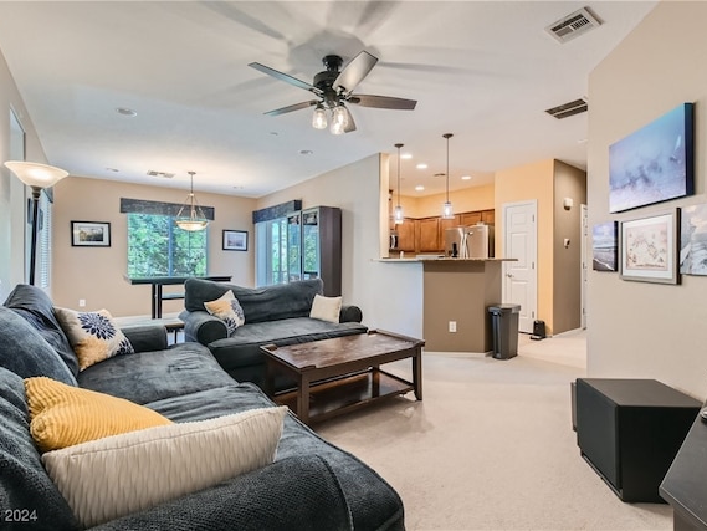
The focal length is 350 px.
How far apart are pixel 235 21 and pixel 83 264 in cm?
615

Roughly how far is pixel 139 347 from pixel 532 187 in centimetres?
530

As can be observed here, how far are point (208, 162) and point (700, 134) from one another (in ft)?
18.0

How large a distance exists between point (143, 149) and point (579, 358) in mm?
6077

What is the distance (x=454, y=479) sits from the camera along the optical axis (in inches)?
71.6

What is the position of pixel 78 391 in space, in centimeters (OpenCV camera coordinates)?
(-79, 36, 104)

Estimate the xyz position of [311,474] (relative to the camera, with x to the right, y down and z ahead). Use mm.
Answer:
(-84, 421, 710)

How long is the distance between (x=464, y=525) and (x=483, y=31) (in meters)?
2.78

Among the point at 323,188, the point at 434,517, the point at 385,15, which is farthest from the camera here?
the point at 323,188

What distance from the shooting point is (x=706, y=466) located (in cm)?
86

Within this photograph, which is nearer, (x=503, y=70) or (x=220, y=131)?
(x=503, y=70)

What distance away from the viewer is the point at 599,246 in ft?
8.46

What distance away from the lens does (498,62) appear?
259 cm

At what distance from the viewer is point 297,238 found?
20.6ft

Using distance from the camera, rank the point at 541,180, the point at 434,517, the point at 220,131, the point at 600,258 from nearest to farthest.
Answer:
the point at 434,517
the point at 600,258
the point at 220,131
the point at 541,180

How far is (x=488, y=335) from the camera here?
421 centimetres

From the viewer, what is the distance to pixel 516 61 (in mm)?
2575

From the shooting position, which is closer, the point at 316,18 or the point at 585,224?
the point at 316,18

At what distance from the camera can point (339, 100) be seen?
2575 millimetres

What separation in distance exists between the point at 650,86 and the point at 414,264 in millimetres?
2866

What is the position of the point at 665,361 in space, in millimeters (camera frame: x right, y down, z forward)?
(1778, 544, 1930)

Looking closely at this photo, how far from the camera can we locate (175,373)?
2050 mm

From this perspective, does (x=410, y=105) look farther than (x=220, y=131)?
No
